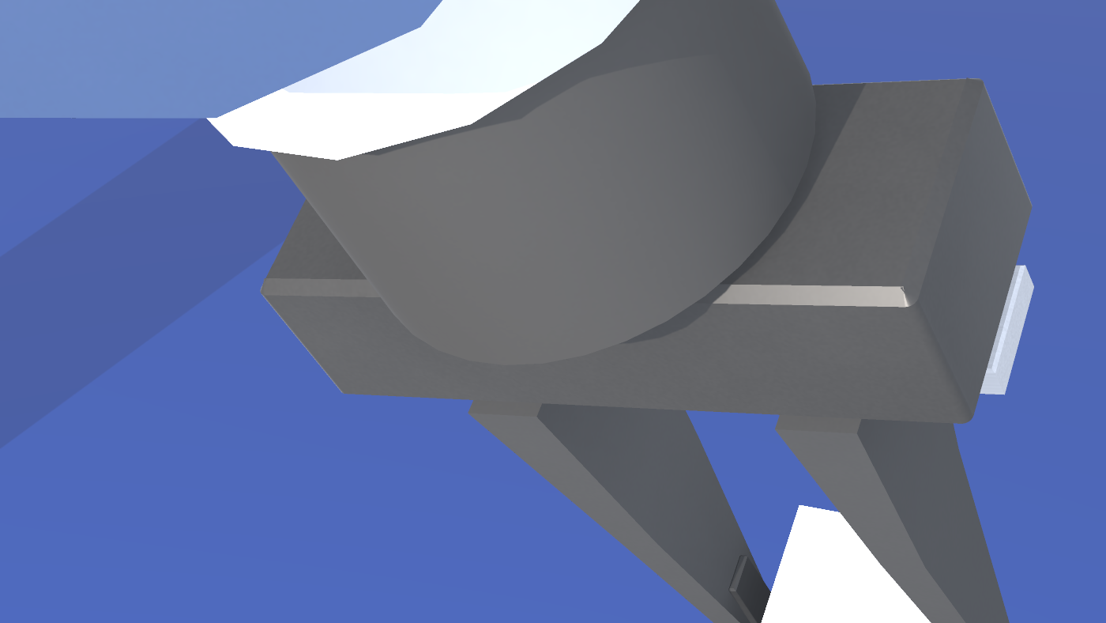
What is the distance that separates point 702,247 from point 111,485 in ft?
1.98

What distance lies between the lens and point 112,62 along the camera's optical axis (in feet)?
0.67

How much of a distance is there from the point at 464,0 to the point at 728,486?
24.31 inches

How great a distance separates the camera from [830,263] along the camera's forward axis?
278mm

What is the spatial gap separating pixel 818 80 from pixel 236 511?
0.43 metres

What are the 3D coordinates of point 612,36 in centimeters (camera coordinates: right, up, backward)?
(0.7, 3.2, -25.1)

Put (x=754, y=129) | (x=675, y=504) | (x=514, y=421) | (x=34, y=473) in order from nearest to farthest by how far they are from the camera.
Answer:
(x=754, y=129), (x=514, y=421), (x=675, y=504), (x=34, y=473)

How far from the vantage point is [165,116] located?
0.680ft

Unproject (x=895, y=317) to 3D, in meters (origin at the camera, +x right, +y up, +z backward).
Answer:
(0.044, -0.001, -0.273)

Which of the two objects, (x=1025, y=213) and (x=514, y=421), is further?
(x=514, y=421)

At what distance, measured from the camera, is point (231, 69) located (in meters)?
0.20

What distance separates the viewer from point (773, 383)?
11.68 inches

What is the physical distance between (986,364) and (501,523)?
21.23 inches

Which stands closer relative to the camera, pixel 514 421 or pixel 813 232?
pixel 813 232

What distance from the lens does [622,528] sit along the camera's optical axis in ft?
1.20

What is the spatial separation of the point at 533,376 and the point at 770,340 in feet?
0.15

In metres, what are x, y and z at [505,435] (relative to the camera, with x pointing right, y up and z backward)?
(-0.008, -0.020, -0.344)

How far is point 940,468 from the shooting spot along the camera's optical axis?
34.5 centimetres

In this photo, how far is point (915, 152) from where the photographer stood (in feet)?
0.93

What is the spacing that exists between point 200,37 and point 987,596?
215 millimetres

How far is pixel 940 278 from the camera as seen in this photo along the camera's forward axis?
0.28 metres

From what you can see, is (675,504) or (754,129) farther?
(675,504)

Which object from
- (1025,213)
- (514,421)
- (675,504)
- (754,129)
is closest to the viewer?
(754,129)
